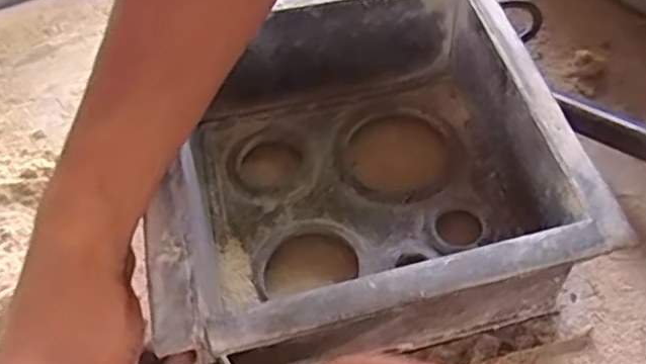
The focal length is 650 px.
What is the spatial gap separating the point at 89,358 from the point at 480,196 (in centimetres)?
26.2

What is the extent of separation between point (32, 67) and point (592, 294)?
478 millimetres

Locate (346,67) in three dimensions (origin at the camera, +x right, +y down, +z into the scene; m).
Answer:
(0.018, -0.086, 0.494)

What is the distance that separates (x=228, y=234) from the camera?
0.447 metres

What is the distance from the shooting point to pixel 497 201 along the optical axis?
44.2cm

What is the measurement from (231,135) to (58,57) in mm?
189

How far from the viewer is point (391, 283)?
1.035 feet

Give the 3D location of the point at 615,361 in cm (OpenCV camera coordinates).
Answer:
(18.3, 11.3, 39.2)

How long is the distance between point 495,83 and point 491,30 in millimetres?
34

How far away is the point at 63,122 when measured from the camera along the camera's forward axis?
54.1 centimetres

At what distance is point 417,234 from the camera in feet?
1.428

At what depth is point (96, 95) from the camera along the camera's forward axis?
0.329 m

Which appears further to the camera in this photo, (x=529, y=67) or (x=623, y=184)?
(x=623, y=184)

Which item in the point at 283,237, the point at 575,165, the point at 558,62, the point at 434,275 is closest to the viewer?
the point at 434,275

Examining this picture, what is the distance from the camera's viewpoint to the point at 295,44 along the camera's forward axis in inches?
18.29

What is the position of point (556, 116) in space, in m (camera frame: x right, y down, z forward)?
(0.137, -0.039, 0.373)

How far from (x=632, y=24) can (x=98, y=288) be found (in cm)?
49.0

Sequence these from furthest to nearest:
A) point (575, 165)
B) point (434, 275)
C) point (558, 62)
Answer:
point (558, 62)
point (575, 165)
point (434, 275)

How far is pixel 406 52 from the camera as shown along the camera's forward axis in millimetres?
491

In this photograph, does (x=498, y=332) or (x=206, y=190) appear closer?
(x=498, y=332)

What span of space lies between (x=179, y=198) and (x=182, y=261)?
0.138 ft

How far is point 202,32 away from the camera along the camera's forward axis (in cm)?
33.6

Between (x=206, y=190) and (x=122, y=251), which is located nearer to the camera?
(x=122, y=251)
